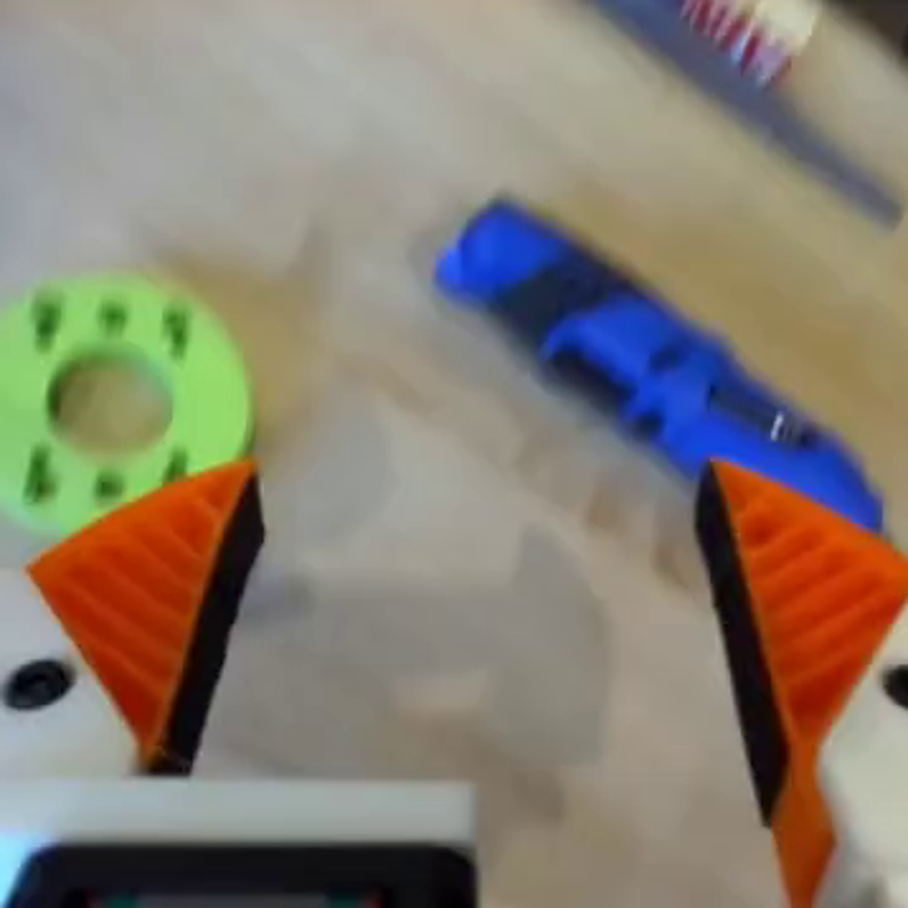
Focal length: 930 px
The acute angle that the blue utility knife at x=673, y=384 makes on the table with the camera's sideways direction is 33 degrees.
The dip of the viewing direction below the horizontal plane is 67 degrees.
